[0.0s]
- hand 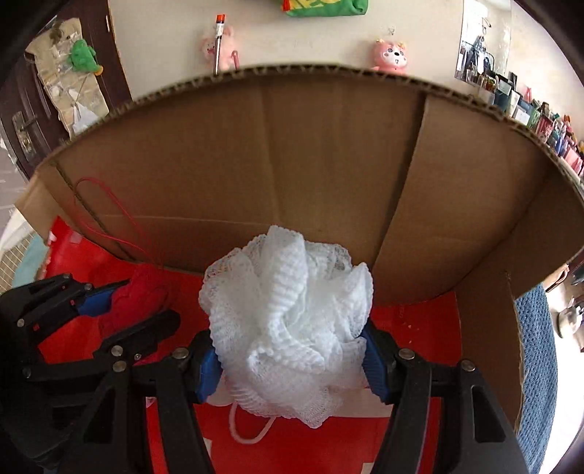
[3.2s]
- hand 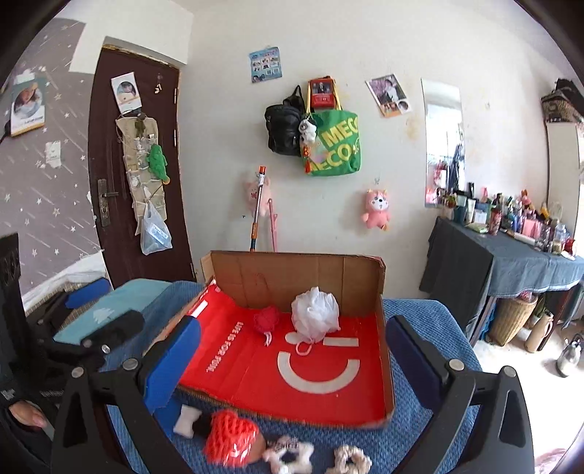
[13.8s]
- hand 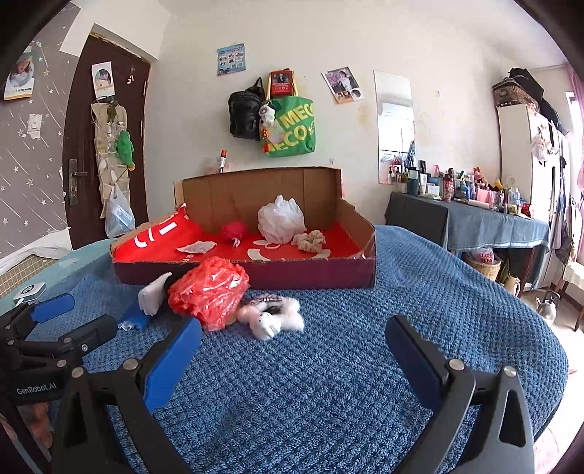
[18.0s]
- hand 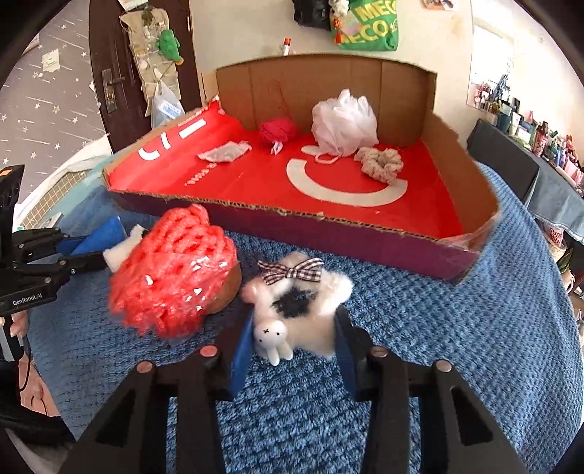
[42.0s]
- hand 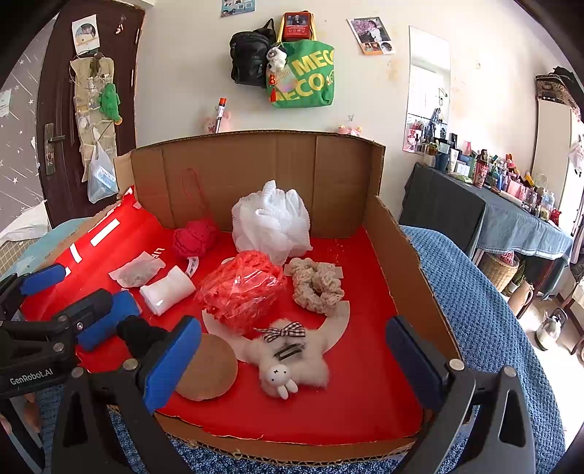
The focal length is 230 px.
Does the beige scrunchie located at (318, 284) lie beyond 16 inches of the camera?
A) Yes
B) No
B)

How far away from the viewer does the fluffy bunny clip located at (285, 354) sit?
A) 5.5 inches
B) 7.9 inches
A)

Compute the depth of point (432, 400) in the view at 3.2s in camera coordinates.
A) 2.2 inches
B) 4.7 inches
A)

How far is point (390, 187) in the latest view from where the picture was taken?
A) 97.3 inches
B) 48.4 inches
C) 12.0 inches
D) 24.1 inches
B)

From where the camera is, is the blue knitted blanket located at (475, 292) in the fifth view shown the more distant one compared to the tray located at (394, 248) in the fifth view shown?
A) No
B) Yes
B)

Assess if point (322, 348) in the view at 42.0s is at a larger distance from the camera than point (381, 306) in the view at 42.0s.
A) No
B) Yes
A)

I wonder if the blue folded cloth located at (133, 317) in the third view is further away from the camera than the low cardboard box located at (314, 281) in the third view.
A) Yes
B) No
B)

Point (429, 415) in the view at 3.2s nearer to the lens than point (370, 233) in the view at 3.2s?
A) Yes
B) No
A)

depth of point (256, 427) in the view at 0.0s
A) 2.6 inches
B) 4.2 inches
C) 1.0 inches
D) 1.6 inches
B)

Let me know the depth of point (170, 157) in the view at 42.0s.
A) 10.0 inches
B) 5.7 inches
A)

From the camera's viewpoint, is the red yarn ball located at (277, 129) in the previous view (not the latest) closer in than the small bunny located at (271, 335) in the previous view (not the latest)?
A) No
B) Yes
A)

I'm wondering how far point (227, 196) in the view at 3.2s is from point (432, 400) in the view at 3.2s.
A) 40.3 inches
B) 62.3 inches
B)

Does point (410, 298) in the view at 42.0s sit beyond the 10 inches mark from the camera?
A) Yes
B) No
B)

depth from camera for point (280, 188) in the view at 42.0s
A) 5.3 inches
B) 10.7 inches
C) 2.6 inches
B)

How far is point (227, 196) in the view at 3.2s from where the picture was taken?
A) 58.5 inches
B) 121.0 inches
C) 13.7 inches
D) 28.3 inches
A)

